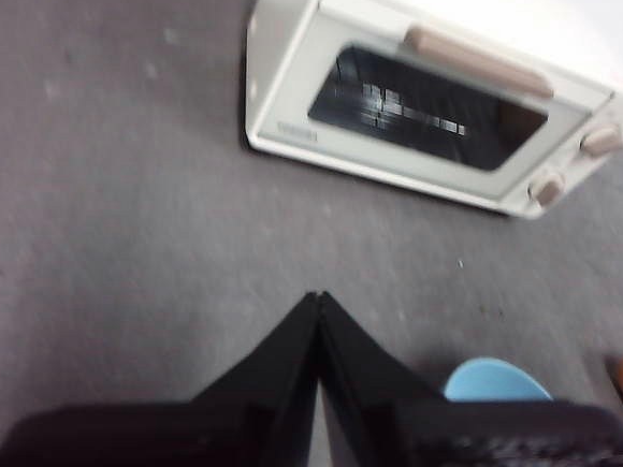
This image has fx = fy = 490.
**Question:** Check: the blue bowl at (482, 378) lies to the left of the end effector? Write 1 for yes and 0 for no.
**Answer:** 0

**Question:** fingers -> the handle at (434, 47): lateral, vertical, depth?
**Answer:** You'd move 0.086m right, 0.057m up and 0.277m forward.

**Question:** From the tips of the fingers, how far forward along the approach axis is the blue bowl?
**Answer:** About 0.199m.

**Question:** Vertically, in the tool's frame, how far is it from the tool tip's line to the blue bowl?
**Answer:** Around 0.180m down, I think.

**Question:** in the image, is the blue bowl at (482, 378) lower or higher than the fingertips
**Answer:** The blue bowl at (482, 378) is lower in the image.

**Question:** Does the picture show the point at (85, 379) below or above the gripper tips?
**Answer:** In the picture, the point at (85, 379) is below the gripper tips.

